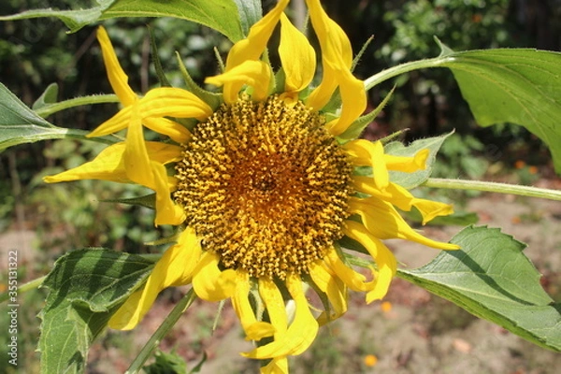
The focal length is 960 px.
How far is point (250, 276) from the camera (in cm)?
55.7
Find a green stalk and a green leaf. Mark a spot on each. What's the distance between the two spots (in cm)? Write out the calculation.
Green stalk: pixel (404, 69), depth: about 56.3 cm
Green leaf: pixel (410, 152), depth: about 56.8 cm
Offset across the image: about 4.9 cm
Depth offset = 56.8 - 56.3 = 0.5 cm
Straight-line distance = sqrt(offset across the image^2 + depth offset^2) = sqrt(4.9^2 + 0.5^2) = 4.9 cm
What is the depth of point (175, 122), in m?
0.543
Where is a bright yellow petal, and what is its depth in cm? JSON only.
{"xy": [115, 164], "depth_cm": 50.7}
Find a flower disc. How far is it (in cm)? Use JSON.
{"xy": [264, 186], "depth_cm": 56.9}
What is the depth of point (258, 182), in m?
0.569
